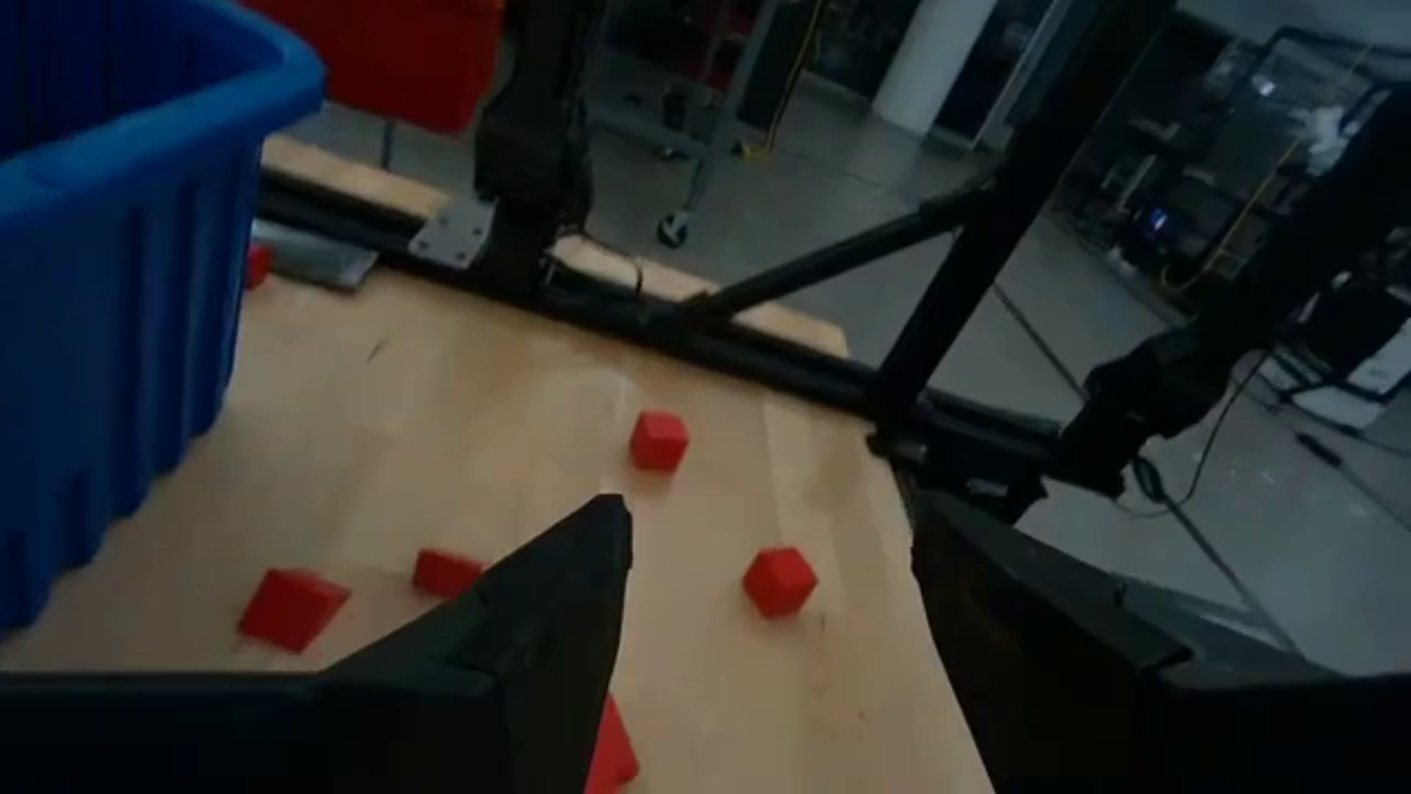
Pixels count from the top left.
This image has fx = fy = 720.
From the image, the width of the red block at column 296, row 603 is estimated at 1.3 inches.
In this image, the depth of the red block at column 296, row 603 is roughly 12.5 inches.
